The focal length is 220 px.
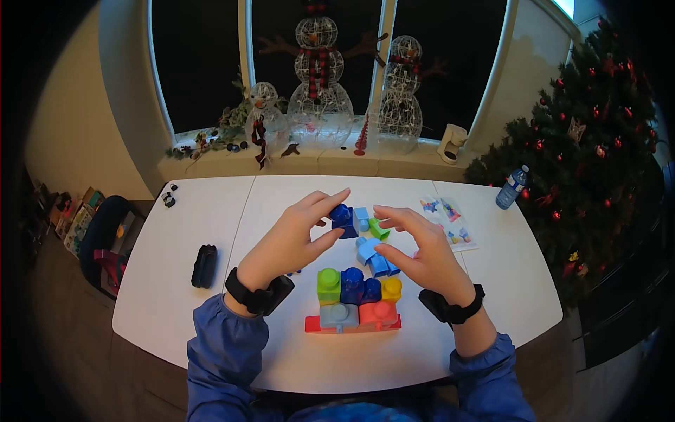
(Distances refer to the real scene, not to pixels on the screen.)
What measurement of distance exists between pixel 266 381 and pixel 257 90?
1.251 metres

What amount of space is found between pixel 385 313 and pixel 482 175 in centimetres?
108.7

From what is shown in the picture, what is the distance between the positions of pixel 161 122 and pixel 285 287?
163.1cm

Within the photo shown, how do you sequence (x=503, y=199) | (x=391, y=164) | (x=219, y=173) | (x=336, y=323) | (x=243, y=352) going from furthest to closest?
1. (x=391, y=164)
2. (x=219, y=173)
3. (x=503, y=199)
4. (x=336, y=323)
5. (x=243, y=352)

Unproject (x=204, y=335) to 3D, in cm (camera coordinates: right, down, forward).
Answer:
(-19.0, 16.0, 20.6)

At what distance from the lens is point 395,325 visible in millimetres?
379

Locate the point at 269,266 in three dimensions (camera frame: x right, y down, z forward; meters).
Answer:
(-0.092, 0.060, 0.237)

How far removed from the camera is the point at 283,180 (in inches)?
25.66

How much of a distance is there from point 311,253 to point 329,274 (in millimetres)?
37

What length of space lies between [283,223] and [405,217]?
147 millimetres

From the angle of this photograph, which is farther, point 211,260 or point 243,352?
point 211,260

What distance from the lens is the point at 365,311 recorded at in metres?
0.316

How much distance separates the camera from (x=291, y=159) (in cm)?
131.0

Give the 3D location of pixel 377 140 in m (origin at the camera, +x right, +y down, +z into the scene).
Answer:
(0.195, -0.488, 1.339)

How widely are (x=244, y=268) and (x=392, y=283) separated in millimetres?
205

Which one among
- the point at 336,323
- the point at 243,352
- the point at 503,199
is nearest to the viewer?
the point at 243,352

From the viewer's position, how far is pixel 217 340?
200mm

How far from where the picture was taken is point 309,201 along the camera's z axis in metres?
0.276

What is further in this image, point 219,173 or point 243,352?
point 219,173

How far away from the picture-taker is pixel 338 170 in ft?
4.426

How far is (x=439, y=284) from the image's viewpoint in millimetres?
245

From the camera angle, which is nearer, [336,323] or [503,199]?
[336,323]

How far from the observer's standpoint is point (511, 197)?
0.615 metres
